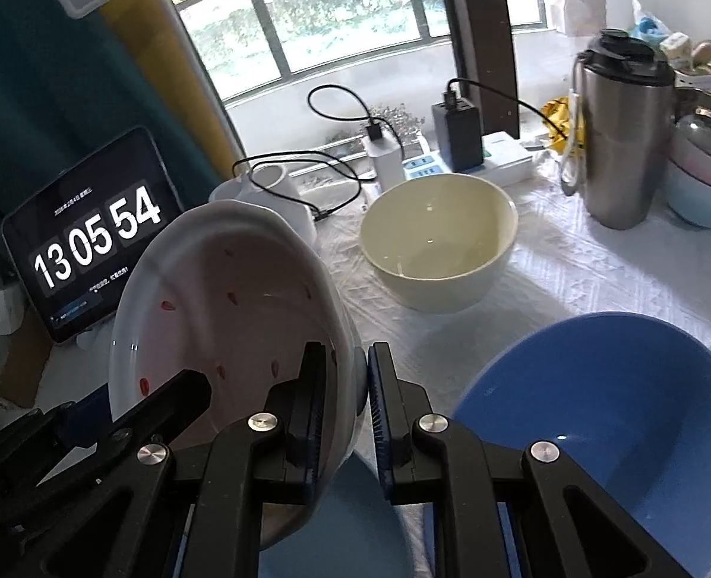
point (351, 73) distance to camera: 160 centimeters
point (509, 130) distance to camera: 48 centimeters
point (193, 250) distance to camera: 14 centimeters
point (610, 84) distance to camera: 19 centimeters
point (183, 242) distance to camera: 14 centimeters
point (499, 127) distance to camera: 47 centimeters
